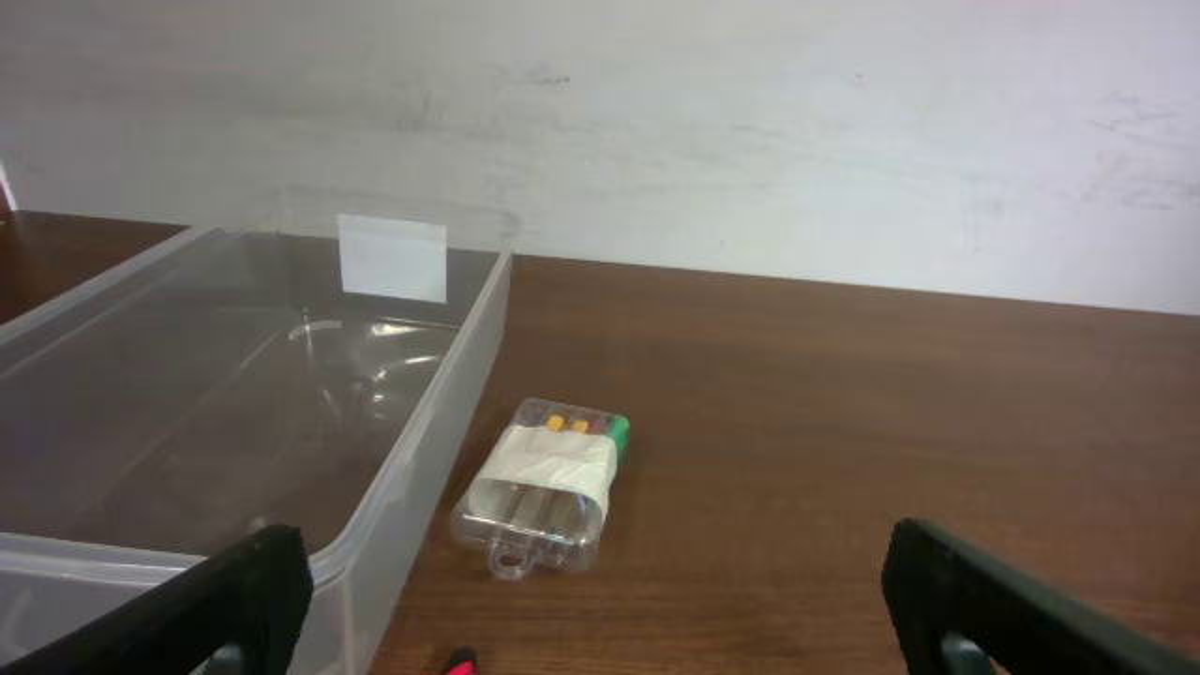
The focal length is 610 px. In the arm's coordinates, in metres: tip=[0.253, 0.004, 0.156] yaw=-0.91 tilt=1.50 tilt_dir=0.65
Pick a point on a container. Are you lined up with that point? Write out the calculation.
Container: at (531, 509)
Spot straight below the gripper: below the picture
Gap right in the picture ~ -0.019 m
Gap up in the picture ~ 0.169 m
Picture right, in the arm's axes = (cos(yaw), sin(yaw)) = (cos(-0.91), sin(-0.91)) = (0.614, -0.790)
Picture up, in the arm's axes = (-sin(yaw), cos(yaw)) = (0.790, 0.614)
Move = gap right * picture right + gap up * picture up = -0.019 * (0.614, -0.790) + 0.169 * (0.790, 0.614) = (0.122, 0.119) m
New position = tip + move = (0.253, 0.004) + (0.122, 0.119) = (0.375, 0.123) m
Distance to move = sqrt(0.122**2 + 0.119**2) = 0.170 m
Lined up (within 0.02 m)? 0.170 >= 0.02, so no
